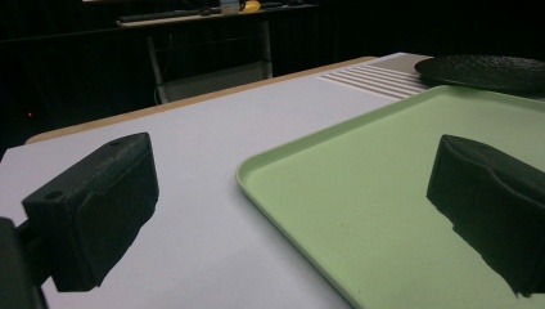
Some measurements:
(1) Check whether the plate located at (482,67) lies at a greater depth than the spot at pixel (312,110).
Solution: yes
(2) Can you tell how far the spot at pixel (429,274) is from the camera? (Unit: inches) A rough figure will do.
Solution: Around 7 in.
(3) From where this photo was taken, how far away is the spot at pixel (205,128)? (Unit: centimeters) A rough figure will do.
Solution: Around 39 cm.
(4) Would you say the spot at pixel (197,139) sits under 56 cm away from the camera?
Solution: yes
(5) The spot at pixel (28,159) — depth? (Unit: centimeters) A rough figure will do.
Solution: Somewhere near 35 cm.
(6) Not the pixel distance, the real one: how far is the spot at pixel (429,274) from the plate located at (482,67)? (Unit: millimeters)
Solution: roughly 487 mm
